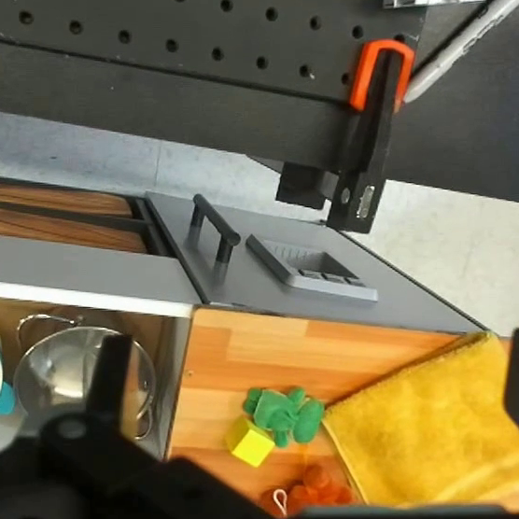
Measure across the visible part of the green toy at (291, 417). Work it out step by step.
Actual size ≈ 6.5 cm
Edges: (254, 418), (322, 417)
Size in pixels = √((322 − 254)² + (418 − 417)²) = 68 px
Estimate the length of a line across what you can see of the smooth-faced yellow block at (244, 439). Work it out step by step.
Actual size ≈ 4.2 cm
Edges: (230, 429), (266, 456)
Size in pixels = √((266 − 230)² + (456 − 429)²) = 45 px
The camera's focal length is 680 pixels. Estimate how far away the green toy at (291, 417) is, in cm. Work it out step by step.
Distance = focal length × actual size / size in pixels = 680 × 6.5 / 68 = 65.0 cm
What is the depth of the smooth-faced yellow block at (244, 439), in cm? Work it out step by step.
Distance = focal length × actual size / size in pixels = 680 × 4.2 / 45 = 63.5 cm
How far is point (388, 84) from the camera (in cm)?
36.5
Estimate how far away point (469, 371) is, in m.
0.645
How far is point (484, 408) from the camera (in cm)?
65.1
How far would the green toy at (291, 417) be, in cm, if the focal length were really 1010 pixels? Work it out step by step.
Distance = focal length × actual size / size in pixels = 1010 × 6.5 / 68 = 96.5 cm
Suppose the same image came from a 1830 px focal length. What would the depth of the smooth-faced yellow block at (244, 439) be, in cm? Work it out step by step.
Distance = focal length × actual size / size in pixels = 1830 × 4.2 / 45 = 170.8 cm
